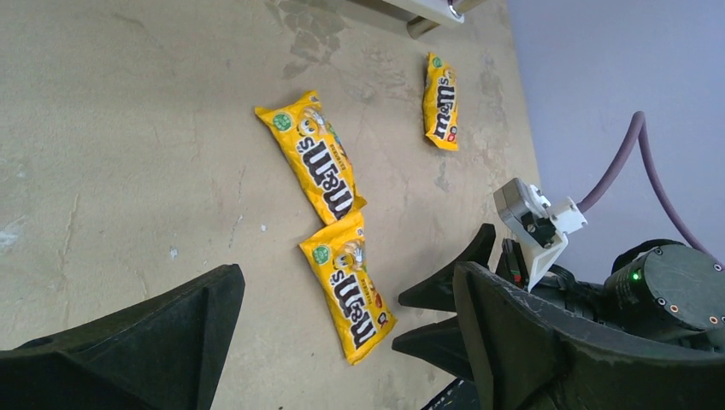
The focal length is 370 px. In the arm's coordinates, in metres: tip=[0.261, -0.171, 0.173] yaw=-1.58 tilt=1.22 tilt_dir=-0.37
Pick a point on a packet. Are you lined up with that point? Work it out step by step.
Packet: at (303, 131)
Where the gripper would land, going straight down: (201, 282)
Error right in the picture ≈ 0.061 m
Error up in the picture ≈ 0.129 m
Picture right, in the arm's axes = (cos(yaw), sin(yaw)) = (cos(-1.58), sin(-1.58)) = (-0.009, -1.000)
Picture up, in the arm's axes = (-sin(yaw), cos(yaw)) = (1.000, -0.009)
Move = error right * picture right + error up * picture up = 0.061 * (-0.009, -1.000) + 0.129 * (1.000, -0.009) = (0.128, -0.062) m
Target = tip + move = (0.261, -0.171) + (0.128, -0.062) = (0.389, -0.233) m
Length of the move = sqrt(0.128^2 + (-0.062)^2) = 0.142 m
Lined up (within 0.02 m)? 0.142 >= 0.02, so no
